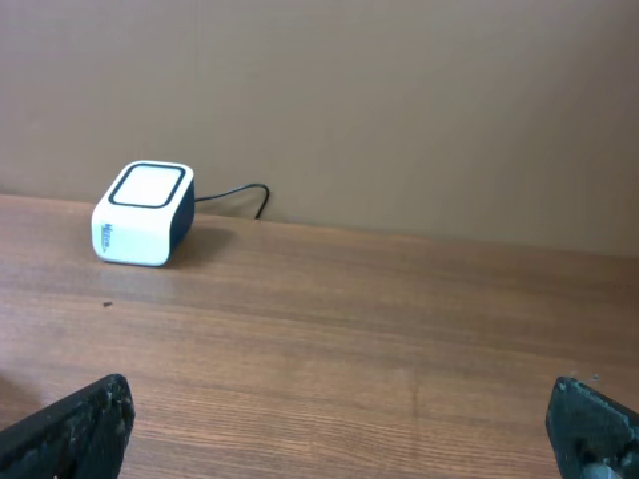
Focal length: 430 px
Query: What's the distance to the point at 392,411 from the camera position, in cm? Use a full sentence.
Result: The distance from the camera to the point at 392,411 is 32.9 cm.
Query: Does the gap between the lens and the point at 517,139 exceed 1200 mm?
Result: No
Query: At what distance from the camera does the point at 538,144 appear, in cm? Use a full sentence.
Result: Relative to the camera, the point at 538,144 sits at a depth of 56.5 cm.
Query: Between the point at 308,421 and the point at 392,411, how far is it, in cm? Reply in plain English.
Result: Straight-line distance, the point at 392,411 to the point at 308,421: 6.5 cm.
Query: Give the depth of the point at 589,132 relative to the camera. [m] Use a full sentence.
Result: Along the camera's viewing axis, the point at 589,132 is 0.552 m out.
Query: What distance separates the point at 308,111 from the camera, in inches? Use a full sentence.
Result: From the lens, the point at 308,111 is about 22.7 in away.
